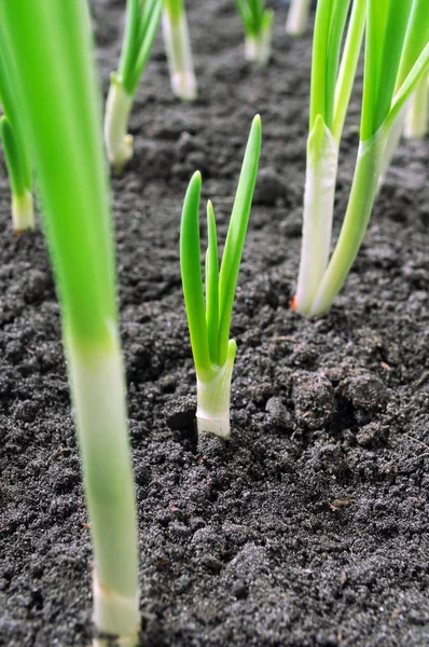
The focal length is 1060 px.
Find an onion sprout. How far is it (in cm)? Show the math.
Pixel: (217, 290)
Edge pixels: (204, 432), (258, 115)
Span in the image = sqrt((258 - 204)**2 + (432 - 115)**2) = 322 px
Physical span ~ 9.4 cm
Depth = focal length * physical span / span in the image = 1060 * 9.4 / 322 = 30.9 cm
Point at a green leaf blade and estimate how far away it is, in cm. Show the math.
Pixel: (236, 234)
Edge pixels: (219, 361), (258, 115)
Span in the image = sqrt((258 - 219)**2 + (361 - 115)**2) = 249 px
Physical span ~ 7.2 cm
Depth = focal length * physical span / span in the image = 1060 * 7.2 / 249 = 30.7 cm
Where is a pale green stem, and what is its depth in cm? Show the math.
Pixel: (107, 485)
Edge pixels: (94, 349), (122, 645)
Span in the image = sqrt((122 - 94)**2 + (645 - 349)**2) = 297 px
Physical span ~ 7.0 cm
Depth = focal length * physical span / span in the image = 1060 * 7.0 / 297 = 25.0 cm
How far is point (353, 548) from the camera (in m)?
0.313
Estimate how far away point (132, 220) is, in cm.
45.1
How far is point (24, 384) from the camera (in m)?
0.361
